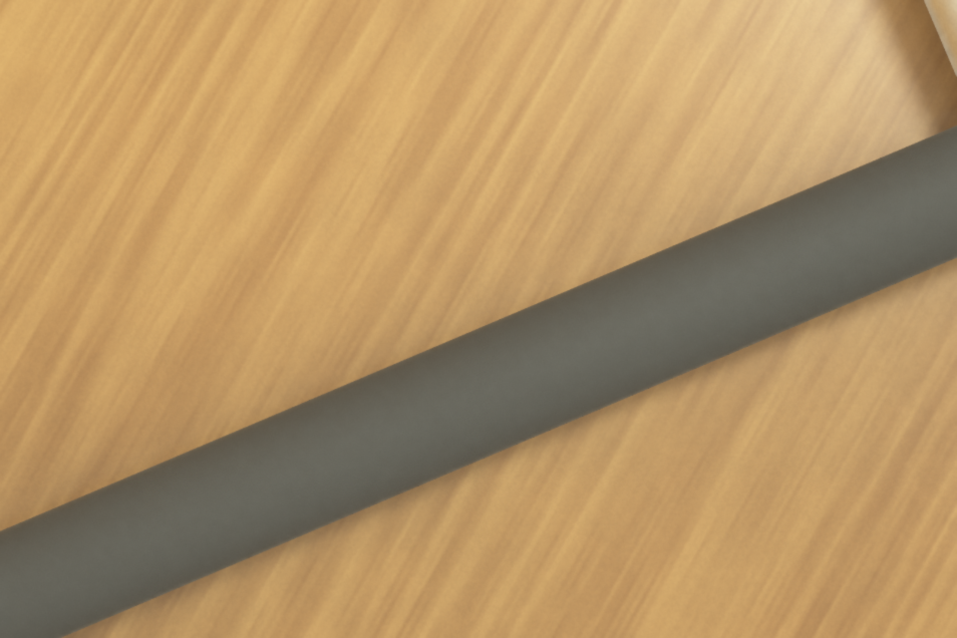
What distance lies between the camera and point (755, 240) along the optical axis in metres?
0.491

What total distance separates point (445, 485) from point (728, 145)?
0.306 feet

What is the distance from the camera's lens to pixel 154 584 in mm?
493

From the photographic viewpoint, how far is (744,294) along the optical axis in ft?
1.604

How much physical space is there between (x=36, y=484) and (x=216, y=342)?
0.159ft

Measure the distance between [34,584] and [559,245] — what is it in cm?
12.9

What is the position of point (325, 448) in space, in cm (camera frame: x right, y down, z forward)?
(-3.1, 2.6, 48.9)

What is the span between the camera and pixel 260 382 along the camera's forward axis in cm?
51.4

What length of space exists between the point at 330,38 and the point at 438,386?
80mm

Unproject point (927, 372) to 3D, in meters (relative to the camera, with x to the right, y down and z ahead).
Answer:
(0.094, 0.011, 0.514)

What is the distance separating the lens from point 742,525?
514 mm

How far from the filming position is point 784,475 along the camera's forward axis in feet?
1.686

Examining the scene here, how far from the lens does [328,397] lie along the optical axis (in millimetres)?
496

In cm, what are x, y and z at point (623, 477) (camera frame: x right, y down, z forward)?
(3.1, 3.3, 51.4)

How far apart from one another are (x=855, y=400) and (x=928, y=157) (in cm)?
5.5

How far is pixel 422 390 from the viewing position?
0.490m

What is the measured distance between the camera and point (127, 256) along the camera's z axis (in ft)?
1.688

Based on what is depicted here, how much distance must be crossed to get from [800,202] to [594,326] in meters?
0.049
